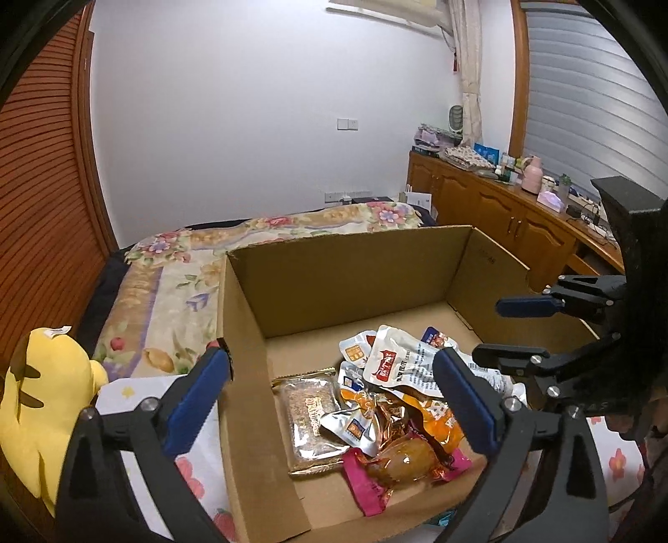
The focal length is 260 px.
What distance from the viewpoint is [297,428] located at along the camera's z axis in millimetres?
193

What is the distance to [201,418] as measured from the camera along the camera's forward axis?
77 millimetres

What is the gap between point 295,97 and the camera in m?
1.441

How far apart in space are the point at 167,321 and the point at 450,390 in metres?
0.732

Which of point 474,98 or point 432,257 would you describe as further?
point 474,98

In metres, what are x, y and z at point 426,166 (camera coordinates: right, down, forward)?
(0.747, -0.875, 1.781)

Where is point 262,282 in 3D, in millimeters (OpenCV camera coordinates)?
(-69, 4, 251)

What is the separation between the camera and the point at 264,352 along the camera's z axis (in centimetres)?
26.7

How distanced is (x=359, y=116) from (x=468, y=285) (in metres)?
1.814

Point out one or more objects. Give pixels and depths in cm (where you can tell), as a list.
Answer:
- pink-wrapped snack (401,460): 15.4 cm
- brown cracker pack (311,418): 20.1 cm
- yellow plush toy (38,397)
- crumpled silver-orange pouch (355,426): 18.6 cm
- red label (385,365): 24.0 cm
- open cardboard box (342,272): 27.3 cm

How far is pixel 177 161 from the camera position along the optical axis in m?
1.421

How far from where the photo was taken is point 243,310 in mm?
224

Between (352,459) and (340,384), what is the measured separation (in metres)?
0.069

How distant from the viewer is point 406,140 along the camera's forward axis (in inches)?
73.31

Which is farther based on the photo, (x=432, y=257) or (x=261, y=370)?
(x=432, y=257)

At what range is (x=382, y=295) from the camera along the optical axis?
31.1cm

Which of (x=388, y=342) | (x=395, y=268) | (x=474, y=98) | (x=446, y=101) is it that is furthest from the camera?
(x=446, y=101)

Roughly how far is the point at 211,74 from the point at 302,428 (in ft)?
6.221
